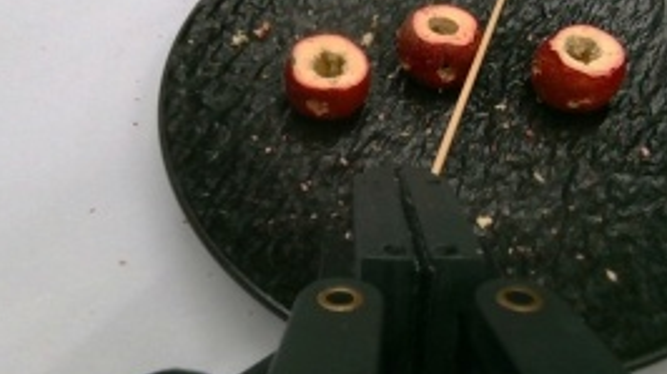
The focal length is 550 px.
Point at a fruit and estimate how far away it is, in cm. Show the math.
Location: (577, 58)
Edges: (579, 26), (579, 111)
Span in the image = 111 - 26 = 85 px
Real span ~ 3.1 cm
Distance = focal length * real span / span in the image = 550 * 3.1 / 85 = 20.1 cm
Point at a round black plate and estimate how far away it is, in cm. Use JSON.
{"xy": [628, 202], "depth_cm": 17.3}
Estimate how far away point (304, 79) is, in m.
0.179
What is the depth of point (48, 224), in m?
0.180
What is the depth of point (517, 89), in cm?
20.4
